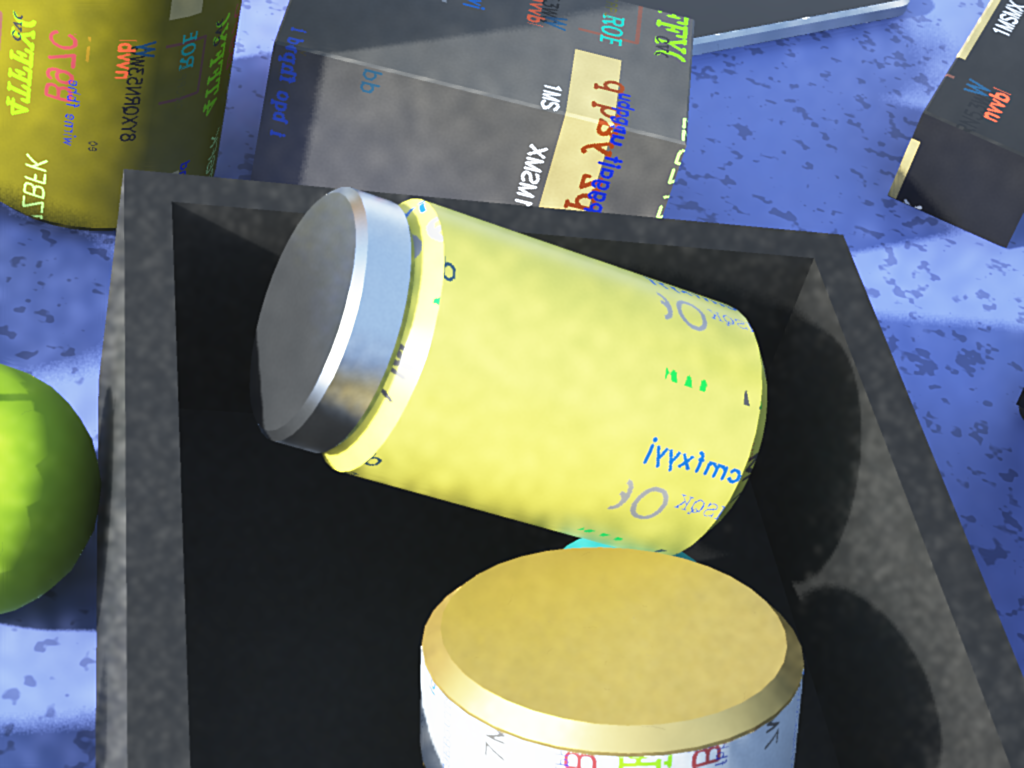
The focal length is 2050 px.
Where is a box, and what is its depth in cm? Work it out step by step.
Location: (480, 101)
Opposite edges: (268, 75), (688, 113)
Span in pixels = sqrt((688 - 268)^2 + (113 - 75)^2) = 422 px
Real span ≈ 12.9 cm
Depth = focal length * real span / span in pixels = 2050 * 12.9 / 422 = 62.7 cm
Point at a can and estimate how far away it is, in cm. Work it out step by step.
Location: (608, 667)
Opposite edges: (421, 657), (802, 657)
Span in pixels = 802 - 421 = 381 px
Real span ≈ 8.4 cm
Depth = focal length * real span / span in pixels = 2050 * 8.4 / 381 = 45.2 cm
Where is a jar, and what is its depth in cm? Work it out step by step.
Location: (506, 374)
Opposite edges: (265, 297), (755, 460)
Span in pixels = sqrt((755 - 265)^2 + (460 - 297)^2) = 516 px
Real span ≈ 12.7 cm
Depth = focal length * real span / span in pixels = 2050 * 12.7 / 516 = 50.5 cm
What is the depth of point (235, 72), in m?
0.70
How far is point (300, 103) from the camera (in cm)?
62.6
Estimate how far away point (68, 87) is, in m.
0.58
